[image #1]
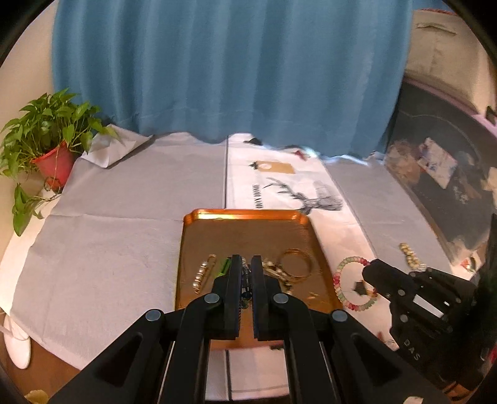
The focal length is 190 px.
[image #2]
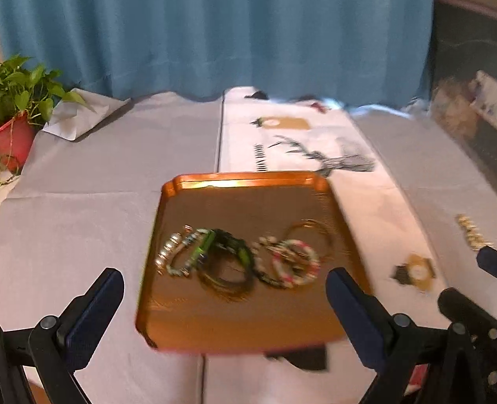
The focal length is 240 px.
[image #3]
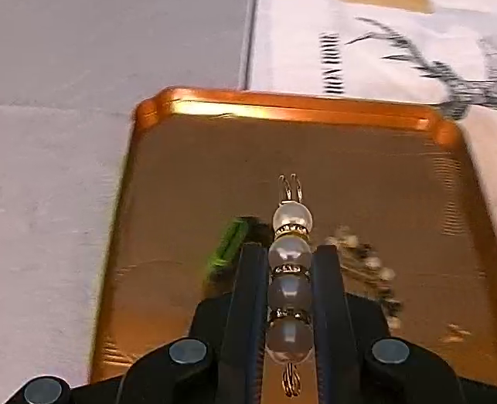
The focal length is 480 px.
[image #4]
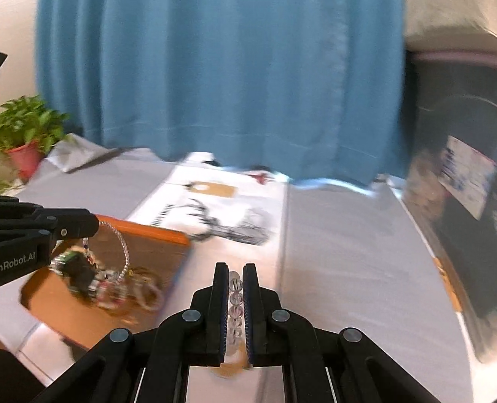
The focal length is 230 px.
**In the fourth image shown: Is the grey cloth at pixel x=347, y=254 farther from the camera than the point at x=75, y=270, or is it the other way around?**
Looks like the grey cloth at pixel x=347, y=254.

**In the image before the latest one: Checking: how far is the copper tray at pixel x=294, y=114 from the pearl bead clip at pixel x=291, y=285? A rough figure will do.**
~27 centimeters

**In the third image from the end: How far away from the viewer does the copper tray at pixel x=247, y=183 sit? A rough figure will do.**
37 centimeters, roughly.

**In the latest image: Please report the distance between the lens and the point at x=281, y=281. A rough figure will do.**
Somewhere near 34 centimeters.

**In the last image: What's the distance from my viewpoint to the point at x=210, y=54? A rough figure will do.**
Approximately 54 centimeters.

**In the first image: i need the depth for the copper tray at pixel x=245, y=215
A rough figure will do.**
Somewhere near 39 centimeters.

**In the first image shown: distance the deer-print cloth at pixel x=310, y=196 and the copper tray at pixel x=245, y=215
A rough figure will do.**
Roughly 19 centimeters in a straight line.

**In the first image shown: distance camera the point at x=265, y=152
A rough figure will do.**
It's 61 centimeters away.

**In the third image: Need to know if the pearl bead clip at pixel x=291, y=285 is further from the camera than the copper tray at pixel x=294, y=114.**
no

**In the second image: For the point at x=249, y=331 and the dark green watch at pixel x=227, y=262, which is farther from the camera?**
My answer is the dark green watch at pixel x=227, y=262.

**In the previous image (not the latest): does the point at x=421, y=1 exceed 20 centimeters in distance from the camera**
yes

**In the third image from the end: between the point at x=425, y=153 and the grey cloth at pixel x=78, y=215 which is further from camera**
The point at x=425, y=153, I'd say.

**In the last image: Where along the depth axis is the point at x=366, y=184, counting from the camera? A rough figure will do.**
Its depth is about 62 centimeters.

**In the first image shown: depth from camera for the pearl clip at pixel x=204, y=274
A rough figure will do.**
Looks like 29 centimeters.

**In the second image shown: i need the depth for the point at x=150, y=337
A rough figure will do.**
Roughly 21 centimeters from the viewpoint.

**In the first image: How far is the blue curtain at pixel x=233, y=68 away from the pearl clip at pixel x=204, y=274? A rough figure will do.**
They're about 55 centimeters apart.

